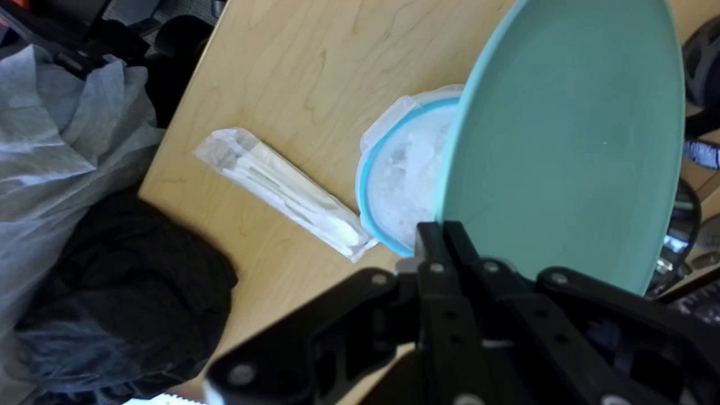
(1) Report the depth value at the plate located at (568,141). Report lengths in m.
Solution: Looks like 0.187 m.
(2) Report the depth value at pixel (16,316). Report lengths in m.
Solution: Looks like 0.381 m.
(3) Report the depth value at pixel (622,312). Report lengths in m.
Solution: Looks like 0.104 m.
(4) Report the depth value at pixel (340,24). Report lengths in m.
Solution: Looks like 0.353 m.
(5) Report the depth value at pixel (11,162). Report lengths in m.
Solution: Looks like 0.266 m.
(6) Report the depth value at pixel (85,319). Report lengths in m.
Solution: Looks like 0.373 m.
